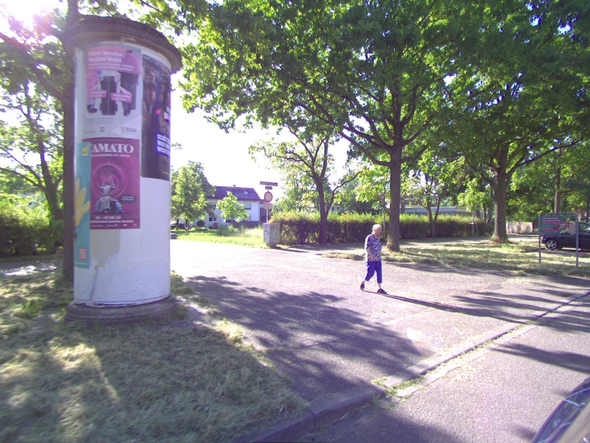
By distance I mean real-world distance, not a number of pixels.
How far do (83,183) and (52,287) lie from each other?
3058 millimetres

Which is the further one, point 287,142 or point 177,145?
point 287,142

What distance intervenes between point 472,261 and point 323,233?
11120 millimetres

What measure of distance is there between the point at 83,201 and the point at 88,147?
0.72 metres

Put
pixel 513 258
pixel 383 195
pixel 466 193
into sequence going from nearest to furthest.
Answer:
pixel 513 258
pixel 383 195
pixel 466 193

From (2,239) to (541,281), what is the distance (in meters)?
16.9

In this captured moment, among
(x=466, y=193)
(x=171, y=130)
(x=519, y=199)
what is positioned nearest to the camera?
(x=171, y=130)

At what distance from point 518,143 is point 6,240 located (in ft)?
96.7

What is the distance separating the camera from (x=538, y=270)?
37.4 ft

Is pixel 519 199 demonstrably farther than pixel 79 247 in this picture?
Yes

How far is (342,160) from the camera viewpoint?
74.2ft

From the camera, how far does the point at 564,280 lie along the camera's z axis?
10.1 metres

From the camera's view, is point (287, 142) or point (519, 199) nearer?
point (287, 142)

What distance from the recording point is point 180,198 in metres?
41.1

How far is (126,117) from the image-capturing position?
16.2ft

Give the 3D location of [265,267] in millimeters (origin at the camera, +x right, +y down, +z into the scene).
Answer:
(-936, 1377, 11494)

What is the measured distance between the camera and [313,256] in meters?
14.9

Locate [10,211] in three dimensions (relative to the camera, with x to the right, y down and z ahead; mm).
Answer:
(-9900, -340, 12346)

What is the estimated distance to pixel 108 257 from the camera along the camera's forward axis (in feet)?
16.1

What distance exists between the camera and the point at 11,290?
653cm

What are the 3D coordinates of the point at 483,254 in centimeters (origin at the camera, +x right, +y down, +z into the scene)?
(734, 123, 1459)

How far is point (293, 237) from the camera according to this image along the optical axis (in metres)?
22.2

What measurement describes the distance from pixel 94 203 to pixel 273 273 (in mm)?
5889
